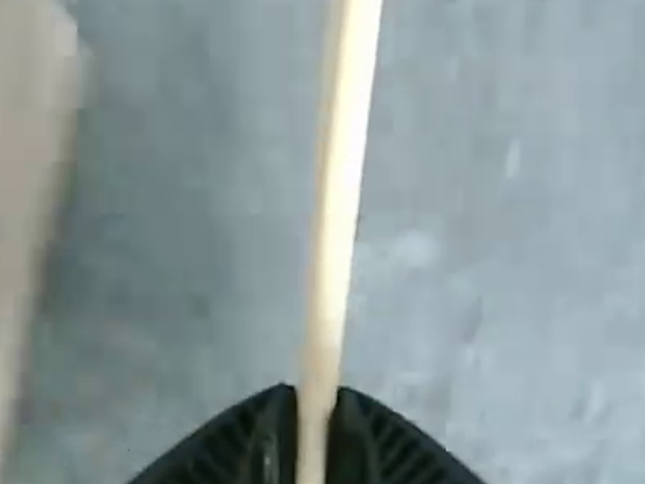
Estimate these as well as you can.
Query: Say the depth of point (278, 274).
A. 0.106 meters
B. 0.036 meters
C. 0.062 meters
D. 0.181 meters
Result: D
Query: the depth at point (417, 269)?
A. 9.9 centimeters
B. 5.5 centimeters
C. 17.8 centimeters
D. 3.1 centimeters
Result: C
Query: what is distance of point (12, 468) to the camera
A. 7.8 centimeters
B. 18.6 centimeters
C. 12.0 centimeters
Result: B
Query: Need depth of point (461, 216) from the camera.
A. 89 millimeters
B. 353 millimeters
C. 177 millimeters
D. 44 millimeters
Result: C
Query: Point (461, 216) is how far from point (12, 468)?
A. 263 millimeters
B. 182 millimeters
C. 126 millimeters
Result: C
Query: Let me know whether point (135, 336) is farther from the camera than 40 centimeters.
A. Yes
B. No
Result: B
